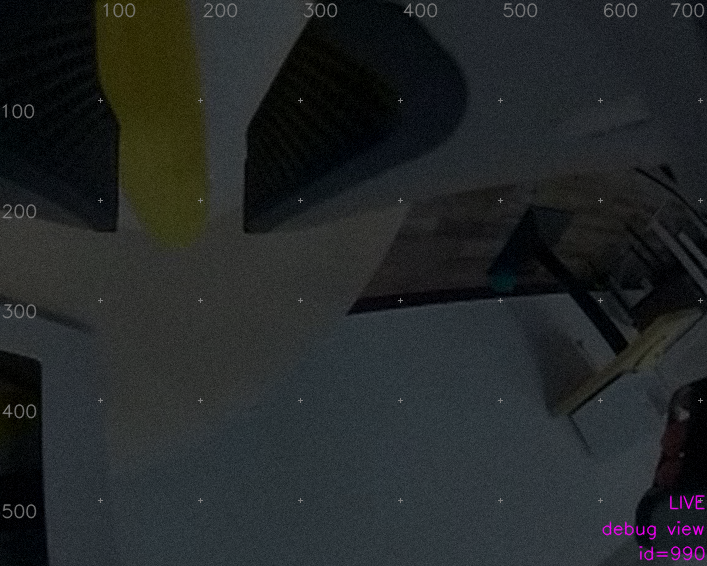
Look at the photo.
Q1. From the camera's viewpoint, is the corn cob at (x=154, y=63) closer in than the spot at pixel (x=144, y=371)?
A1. yes

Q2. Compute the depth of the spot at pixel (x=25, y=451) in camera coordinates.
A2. 128 mm, roughly.

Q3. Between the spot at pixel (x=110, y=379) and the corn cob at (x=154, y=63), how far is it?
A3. About 281 mm, straight-line.

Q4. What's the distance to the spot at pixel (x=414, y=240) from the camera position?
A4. The spot at pixel (x=414, y=240) sits about 1577 mm away.

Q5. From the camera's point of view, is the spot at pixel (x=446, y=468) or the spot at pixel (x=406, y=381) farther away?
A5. That would be the spot at pixel (x=406, y=381).

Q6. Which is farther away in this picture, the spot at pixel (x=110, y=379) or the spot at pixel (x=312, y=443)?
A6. The spot at pixel (x=312, y=443) is more distant.

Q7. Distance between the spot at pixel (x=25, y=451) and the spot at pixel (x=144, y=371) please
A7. I'd say 187 mm.

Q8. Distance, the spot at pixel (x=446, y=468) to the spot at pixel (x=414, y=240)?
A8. About 833 mm.

